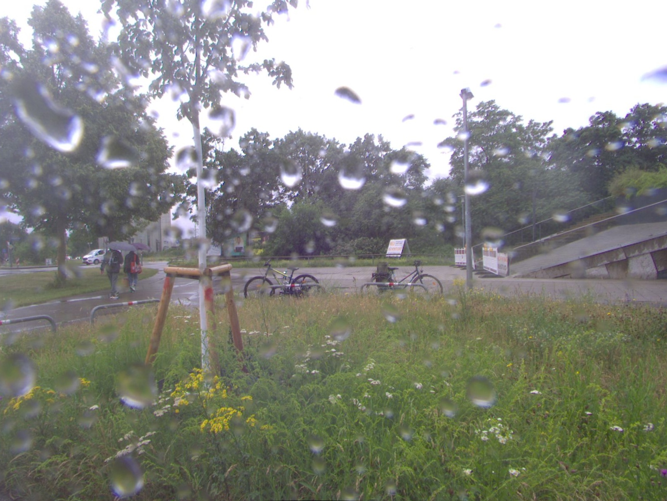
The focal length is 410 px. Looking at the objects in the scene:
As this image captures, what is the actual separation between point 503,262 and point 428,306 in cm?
1072

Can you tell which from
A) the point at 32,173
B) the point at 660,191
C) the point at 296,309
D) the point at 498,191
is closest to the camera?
the point at 296,309

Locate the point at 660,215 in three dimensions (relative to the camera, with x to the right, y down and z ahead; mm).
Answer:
(12259, -1262, 16126)

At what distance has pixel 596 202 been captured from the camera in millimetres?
36386

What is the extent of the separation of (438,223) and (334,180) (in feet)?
54.0

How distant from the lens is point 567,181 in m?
36.5

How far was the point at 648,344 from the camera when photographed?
493 cm

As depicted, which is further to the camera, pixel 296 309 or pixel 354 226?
pixel 354 226

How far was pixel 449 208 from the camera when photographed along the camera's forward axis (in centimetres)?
4210

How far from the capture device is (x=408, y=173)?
155ft

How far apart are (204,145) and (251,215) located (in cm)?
5058

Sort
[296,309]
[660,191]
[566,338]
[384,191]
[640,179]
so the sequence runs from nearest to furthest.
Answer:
[566,338] < [296,309] < [660,191] < [640,179] < [384,191]

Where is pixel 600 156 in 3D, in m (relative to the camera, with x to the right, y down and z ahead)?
(22.13, -7.51, 35.54)

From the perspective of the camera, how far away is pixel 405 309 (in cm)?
743

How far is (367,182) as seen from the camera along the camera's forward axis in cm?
5358

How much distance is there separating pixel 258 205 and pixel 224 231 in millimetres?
4960

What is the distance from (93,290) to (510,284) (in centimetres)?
1484

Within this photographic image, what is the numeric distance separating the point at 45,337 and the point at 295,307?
398cm

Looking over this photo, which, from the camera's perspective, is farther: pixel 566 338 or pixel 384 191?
pixel 384 191

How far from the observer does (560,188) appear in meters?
36.7

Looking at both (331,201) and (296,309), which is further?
(331,201)

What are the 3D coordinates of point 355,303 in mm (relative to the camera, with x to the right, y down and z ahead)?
(405, 934, 7519)

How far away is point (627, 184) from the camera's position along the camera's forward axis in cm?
1793
